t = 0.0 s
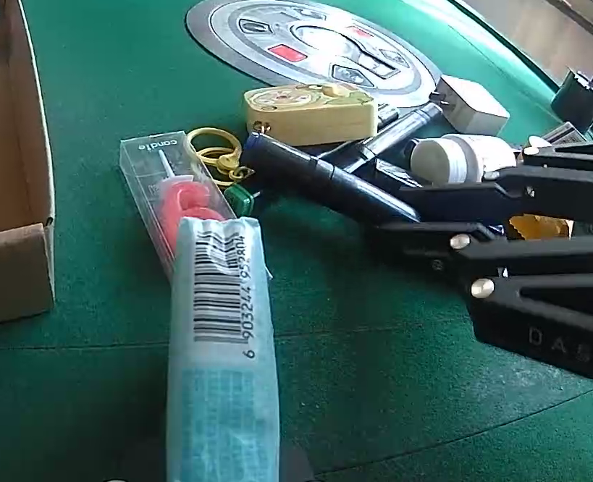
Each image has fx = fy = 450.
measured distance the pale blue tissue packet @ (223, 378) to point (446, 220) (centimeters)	13.7
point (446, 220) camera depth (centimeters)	18.4
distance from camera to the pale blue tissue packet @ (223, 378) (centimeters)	7.7
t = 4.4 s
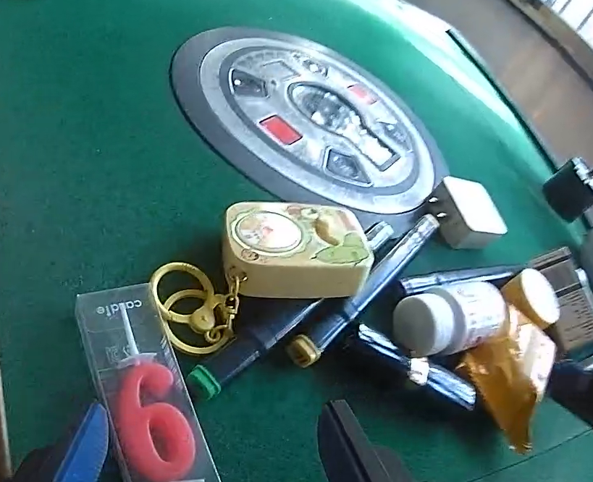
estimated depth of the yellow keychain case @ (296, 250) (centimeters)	18.7
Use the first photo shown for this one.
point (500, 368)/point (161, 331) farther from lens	point (500, 368)
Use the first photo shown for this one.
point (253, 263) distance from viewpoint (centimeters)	9.3
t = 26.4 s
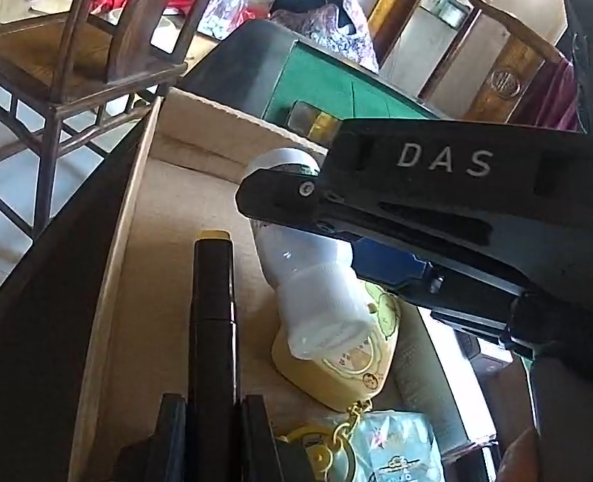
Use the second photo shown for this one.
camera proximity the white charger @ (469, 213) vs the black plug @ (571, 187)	white charger
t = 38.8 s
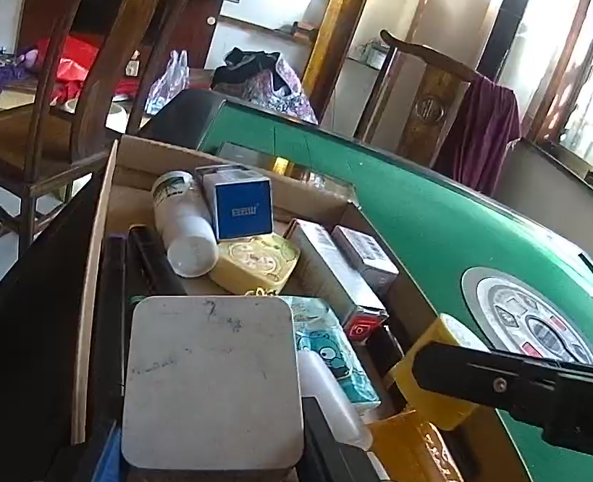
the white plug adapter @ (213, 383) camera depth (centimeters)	10.2
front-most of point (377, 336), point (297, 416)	point (297, 416)
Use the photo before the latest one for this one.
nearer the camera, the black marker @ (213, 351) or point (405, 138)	point (405, 138)
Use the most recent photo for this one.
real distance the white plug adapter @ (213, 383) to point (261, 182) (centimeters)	16.7
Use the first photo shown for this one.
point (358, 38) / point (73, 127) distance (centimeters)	27.2
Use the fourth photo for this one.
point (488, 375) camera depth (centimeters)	13.8
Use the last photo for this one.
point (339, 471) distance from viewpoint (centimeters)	8.3
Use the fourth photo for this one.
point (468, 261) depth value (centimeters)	48.7
